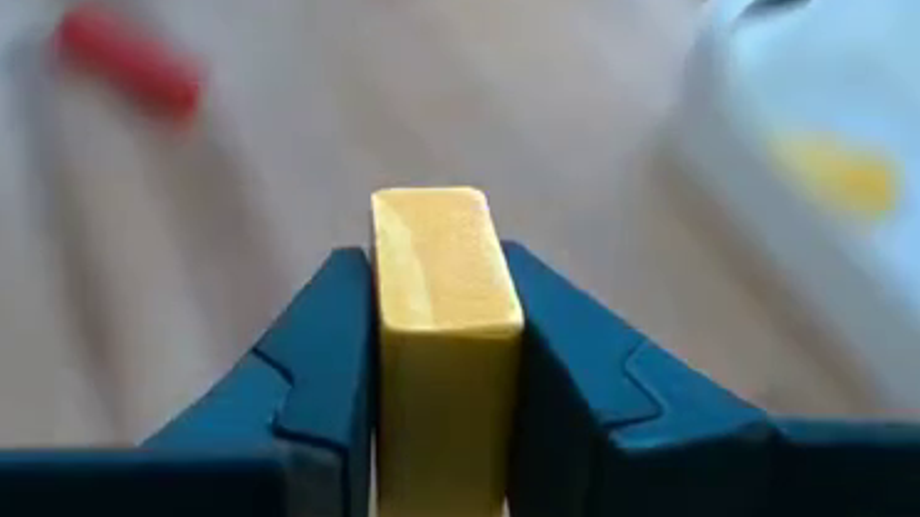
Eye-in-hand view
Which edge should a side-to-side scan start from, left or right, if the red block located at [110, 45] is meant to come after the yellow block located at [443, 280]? right
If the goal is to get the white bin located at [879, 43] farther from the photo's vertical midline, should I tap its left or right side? left
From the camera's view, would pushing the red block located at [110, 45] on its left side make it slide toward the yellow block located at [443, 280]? yes
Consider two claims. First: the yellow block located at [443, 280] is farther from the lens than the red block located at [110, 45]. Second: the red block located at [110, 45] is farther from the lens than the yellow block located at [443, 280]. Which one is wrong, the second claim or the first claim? the first claim
